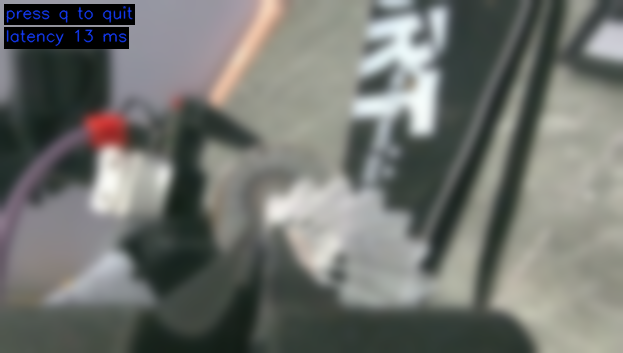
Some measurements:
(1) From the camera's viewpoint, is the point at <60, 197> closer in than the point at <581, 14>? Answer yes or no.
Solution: No.
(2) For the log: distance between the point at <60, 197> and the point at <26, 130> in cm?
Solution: Estimated: 40.9 centimeters.
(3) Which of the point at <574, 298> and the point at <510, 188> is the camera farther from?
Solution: The farther one is the point at <510, 188>.
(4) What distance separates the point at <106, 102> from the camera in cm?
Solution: About 34.0 centimeters.
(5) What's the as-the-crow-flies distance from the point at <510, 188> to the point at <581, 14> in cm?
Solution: Estimated: 19.6 centimeters.
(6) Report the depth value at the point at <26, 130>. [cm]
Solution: Its depth is about 30.9 centimeters.
